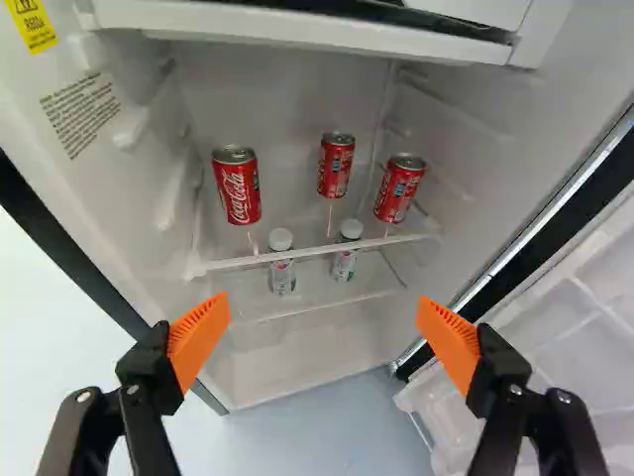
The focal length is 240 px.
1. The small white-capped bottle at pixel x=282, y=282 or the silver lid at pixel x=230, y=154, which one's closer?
The silver lid.
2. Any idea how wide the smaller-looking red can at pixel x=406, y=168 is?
5.2cm.
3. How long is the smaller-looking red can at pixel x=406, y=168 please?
10.8cm.
